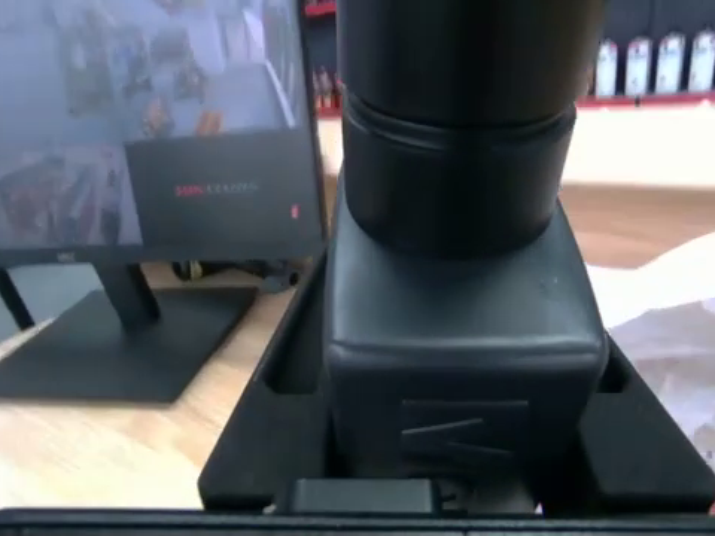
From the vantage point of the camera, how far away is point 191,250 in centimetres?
43.3

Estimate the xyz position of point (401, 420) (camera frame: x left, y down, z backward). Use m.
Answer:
(-0.006, 0.021, -0.065)

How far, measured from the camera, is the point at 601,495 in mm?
62

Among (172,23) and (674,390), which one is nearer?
(674,390)

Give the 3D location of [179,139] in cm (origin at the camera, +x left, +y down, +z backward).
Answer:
(14.5, -10.5, -41.0)

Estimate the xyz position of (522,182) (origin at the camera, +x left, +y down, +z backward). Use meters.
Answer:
(-0.021, -0.011, -0.061)

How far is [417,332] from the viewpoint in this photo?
2.35 inches

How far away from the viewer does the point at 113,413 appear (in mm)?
436

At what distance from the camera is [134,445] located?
39.5 cm

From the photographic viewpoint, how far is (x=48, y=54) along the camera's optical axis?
1.402 feet

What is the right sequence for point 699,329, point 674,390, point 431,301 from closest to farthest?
point 431,301 → point 699,329 → point 674,390

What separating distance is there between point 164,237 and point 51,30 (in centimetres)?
19.1

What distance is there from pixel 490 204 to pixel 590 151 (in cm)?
26.8

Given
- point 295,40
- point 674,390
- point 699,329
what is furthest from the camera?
point 295,40

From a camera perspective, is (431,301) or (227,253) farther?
(227,253)

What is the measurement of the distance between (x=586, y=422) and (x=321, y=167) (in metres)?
0.342

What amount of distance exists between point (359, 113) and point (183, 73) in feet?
1.263

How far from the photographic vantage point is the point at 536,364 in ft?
0.190

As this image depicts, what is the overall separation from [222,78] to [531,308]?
382 mm

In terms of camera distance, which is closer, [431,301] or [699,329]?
[431,301]

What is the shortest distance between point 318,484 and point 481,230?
0.039 meters

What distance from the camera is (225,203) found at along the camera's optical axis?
16.20 inches

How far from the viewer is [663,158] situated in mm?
265
